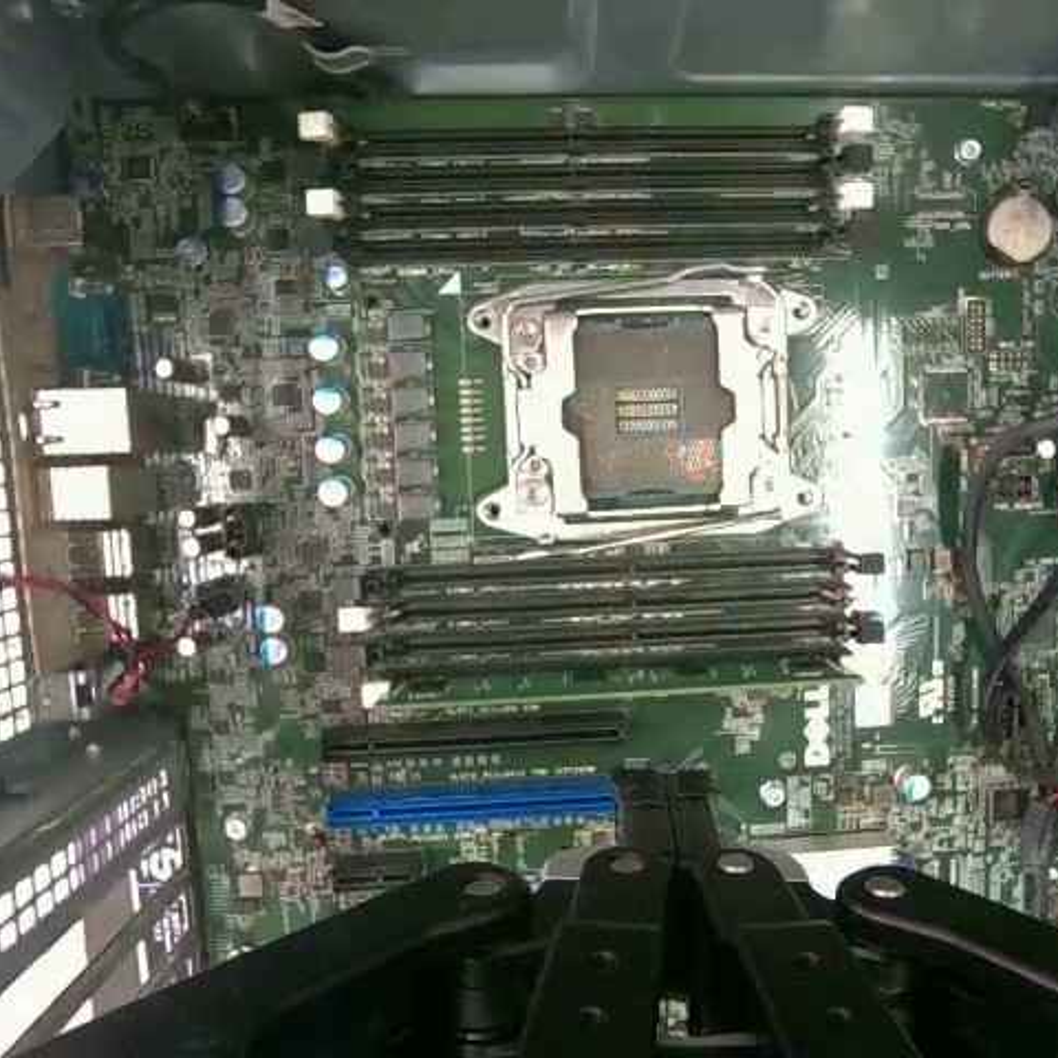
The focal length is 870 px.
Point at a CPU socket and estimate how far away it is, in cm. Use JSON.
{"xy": [644, 384], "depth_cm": 25.5}
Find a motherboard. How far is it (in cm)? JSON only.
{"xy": [560, 428], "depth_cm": 25.0}
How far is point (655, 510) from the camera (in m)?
0.259
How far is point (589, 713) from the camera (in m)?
0.266
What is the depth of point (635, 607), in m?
0.261
